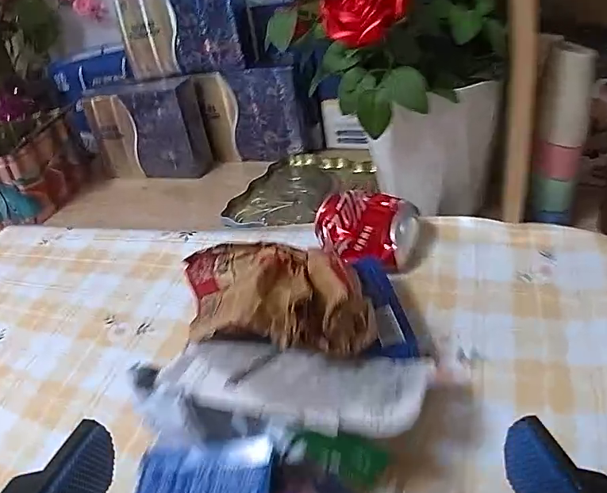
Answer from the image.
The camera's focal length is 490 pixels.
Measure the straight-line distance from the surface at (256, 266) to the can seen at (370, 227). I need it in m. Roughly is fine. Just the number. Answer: 0.17
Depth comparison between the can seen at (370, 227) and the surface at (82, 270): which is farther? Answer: surface at (82, 270)
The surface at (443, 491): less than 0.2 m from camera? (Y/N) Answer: N
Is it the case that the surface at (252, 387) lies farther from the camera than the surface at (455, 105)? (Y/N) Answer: N
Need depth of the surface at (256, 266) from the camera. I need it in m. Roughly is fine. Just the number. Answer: 0.35
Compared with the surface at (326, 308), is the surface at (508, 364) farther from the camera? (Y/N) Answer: Y
